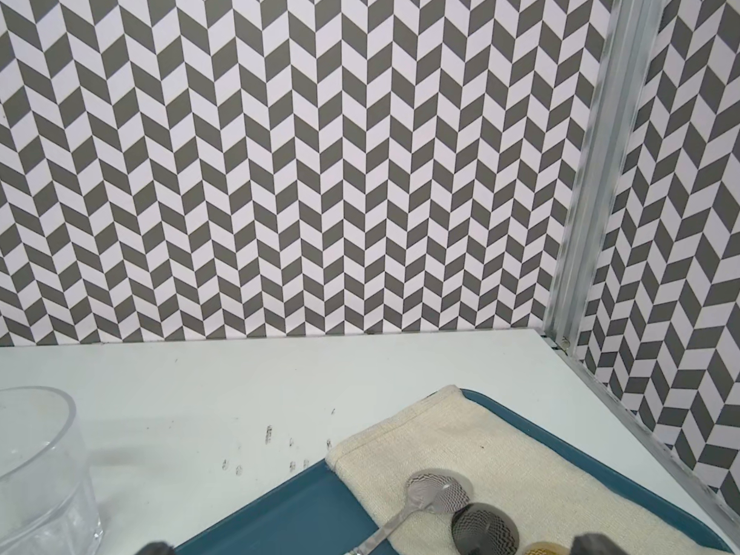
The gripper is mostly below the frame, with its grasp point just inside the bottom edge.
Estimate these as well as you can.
The fingertips would come level with the dark-blue board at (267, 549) after a forward move of 9.9 cm.
The gripper is lined up with the dark-blue board once it moves 4.6 cm to the left and 14.2 cm down.
